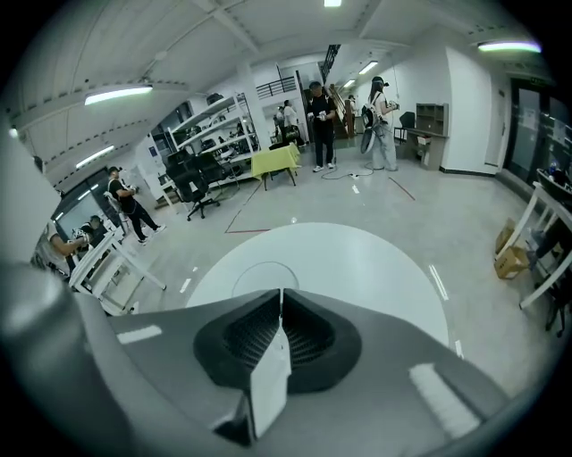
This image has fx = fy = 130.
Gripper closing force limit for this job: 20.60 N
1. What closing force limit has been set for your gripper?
20.60 N
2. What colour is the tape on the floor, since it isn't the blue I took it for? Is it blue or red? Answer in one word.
Red
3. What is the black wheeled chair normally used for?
It is normally used for sitting on, such as at a desk.
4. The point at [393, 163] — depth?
Close to 203 centimeters.
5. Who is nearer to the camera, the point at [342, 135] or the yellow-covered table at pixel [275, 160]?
The nearer one is the yellow-covered table at pixel [275, 160].
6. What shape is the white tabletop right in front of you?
Round
